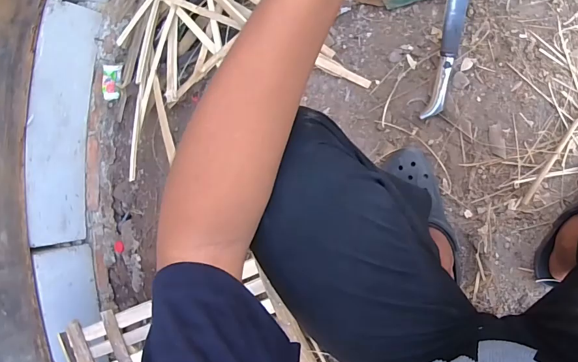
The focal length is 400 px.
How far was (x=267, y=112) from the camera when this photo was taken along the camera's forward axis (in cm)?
23.7

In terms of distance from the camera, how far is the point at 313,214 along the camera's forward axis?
296 mm

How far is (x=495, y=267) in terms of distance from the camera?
63.0cm

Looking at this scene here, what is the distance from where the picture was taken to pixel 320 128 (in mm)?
315

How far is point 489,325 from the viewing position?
1.404 feet

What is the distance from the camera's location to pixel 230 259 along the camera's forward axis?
0.278 m

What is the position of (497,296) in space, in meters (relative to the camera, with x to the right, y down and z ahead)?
(0.362, 0.209, 0.624)

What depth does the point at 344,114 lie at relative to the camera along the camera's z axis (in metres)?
0.781

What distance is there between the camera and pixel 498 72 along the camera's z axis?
63.5 centimetres

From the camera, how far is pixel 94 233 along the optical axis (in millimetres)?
1035
